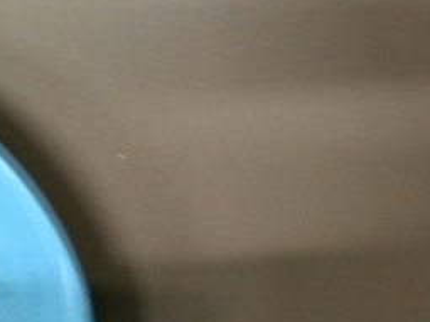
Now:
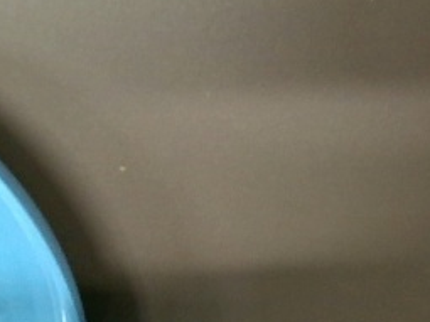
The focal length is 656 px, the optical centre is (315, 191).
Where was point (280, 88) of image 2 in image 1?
[267, 77]
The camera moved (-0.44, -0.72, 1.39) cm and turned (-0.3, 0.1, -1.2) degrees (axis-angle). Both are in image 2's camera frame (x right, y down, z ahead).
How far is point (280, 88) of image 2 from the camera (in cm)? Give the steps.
In image 1: (267, 77)
Lens distortion: small
Without the rotation = (267, 77) rotated by (0.3, -0.1, 1.2) degrees = (268, 72)
Disparity in y = 72 - 88 = -16 px
Pixels from centre = 72 - 191 = -119 px
Depth = (focal length * move down - pixels from centre * move ahead) / disparity = (656 * (-0.72) - (-119) * 1.39) / (-16) = (-472.32 - (-165.41)) / (-16) = -306.91 / (-16) = 19.2 cm
